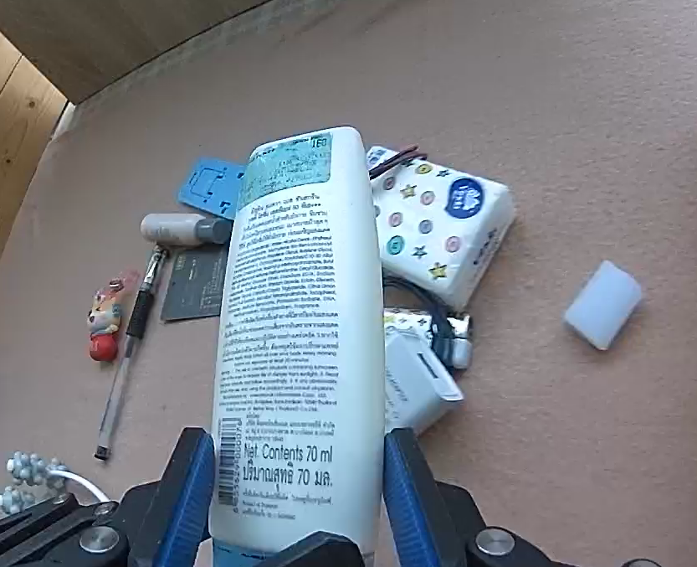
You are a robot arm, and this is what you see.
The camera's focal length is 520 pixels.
Operator: distance from camera to pixel column 40, row 450?
Robot: 33 centimeters
Operator: Depth difference? pixel column 584, row 182 vs. pixel column 232, row 405.
Robot: 11 centimeters
Operator: camera to pixel column 478, row 360 distance pls
Robot: 21 centimeters
Operator: Is distance camera to pixel column 562, row 541 smaller than 24 centimeters?
Robot: yes
Operator: Less than 40 centimeters from the camera: is that where pixel column 104, row 355 is?
Robot: yes
